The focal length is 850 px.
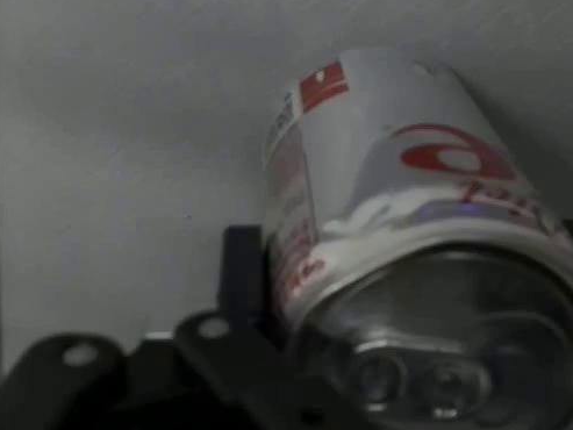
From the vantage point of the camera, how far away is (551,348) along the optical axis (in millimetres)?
141

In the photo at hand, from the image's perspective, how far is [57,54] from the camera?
0.22 metres

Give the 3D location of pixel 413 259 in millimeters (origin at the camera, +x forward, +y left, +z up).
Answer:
(134, -20, -7)

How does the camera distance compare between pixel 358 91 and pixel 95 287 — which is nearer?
pixel 358 91

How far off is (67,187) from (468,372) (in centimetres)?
13.5

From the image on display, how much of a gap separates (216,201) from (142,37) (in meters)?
0.05

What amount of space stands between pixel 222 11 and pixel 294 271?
0.10 m

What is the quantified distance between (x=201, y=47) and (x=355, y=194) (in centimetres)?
8.9

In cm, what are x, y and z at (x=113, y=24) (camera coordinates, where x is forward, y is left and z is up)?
(21.6, 4.5, 4.9)

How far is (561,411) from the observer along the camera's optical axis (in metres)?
0.14

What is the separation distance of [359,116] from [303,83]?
0.04m

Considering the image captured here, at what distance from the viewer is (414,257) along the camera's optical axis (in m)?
0.13

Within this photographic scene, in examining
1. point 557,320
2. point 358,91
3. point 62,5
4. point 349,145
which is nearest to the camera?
point 557,320

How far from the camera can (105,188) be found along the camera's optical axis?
23.7cm

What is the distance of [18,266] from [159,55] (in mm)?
78

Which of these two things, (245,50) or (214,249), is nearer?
(245,50)

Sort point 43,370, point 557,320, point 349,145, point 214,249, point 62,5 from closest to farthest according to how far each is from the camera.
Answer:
point 43,370
point 557,320
point 349,145
point 62,5
point 214,249

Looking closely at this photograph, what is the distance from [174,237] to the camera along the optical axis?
0.799ft

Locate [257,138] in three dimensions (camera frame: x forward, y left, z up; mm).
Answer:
(230, 8, 21)

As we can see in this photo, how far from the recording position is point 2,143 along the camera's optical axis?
230 mm

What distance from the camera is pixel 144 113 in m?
0.23

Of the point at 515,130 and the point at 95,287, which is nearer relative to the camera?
the point at 515,130

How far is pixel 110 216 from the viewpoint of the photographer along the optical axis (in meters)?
0.24
